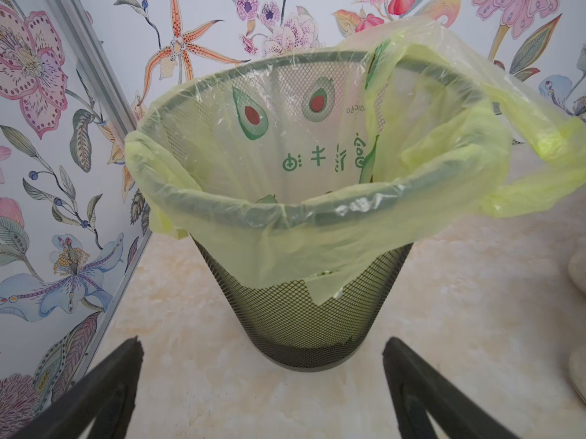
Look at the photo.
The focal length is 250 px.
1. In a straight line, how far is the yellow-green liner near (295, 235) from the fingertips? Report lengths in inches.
approx 2 inches
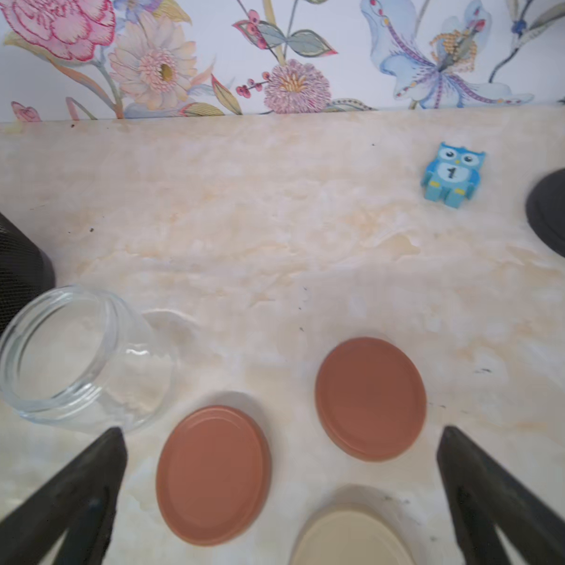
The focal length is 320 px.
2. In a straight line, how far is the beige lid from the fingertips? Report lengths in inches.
approx 6 inches
